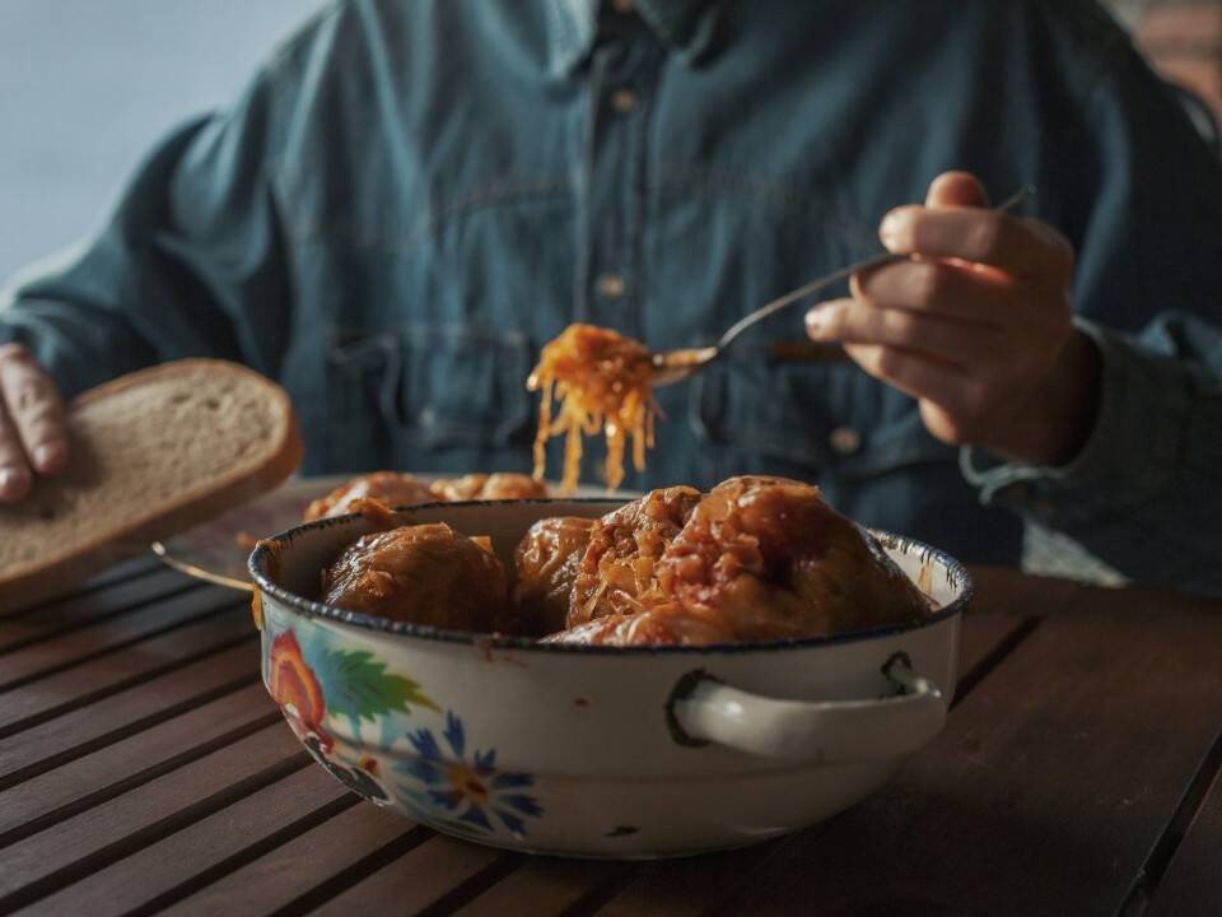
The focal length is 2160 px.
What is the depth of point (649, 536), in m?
0.704
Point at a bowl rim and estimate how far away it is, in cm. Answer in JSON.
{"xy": [589, 651], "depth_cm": 62.3}
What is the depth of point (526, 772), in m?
0.636
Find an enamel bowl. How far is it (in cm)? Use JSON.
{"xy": [596, 710], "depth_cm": 62.7}
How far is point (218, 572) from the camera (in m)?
0.931
